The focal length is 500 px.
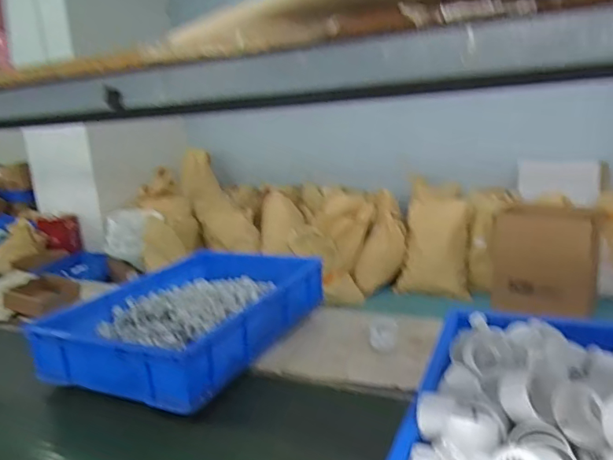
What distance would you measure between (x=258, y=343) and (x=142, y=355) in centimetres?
24.7

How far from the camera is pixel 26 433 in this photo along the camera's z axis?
41.78 inches

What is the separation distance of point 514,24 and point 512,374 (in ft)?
1.293

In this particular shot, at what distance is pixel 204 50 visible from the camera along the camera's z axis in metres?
0.400

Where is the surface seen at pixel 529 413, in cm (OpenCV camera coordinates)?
(23.1, 19.0, 51.9)

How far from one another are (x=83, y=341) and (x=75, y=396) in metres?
0.169

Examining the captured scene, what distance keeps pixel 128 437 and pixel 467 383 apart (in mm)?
801

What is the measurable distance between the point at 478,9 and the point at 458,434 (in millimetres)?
423

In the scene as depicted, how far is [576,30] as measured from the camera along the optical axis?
0.303 metres

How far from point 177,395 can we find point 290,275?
483mm

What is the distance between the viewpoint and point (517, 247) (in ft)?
9.007

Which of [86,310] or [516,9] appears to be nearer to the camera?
[516,9]

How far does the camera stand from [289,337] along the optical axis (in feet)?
3.684

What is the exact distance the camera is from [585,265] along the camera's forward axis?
2.556 meters

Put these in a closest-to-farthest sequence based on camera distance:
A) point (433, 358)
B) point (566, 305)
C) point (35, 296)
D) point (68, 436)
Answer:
1. point (433, 358)
2. point (68, 436)
3. point (35, 296)
4. point (566, 305)

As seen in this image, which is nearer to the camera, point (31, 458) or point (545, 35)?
point (545, 35)

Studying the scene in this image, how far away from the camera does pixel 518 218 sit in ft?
8.992

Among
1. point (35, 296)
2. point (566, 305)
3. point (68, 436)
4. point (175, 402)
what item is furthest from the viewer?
point (566, 305)

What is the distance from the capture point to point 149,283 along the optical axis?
1.357 metres

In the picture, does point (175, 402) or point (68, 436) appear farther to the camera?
point (68, 436)

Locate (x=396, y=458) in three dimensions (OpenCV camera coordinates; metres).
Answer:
(0.102, 0.259, 0.571)

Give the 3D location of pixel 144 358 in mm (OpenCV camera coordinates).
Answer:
(-289, 230, 902)

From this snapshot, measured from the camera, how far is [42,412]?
1.069 metres
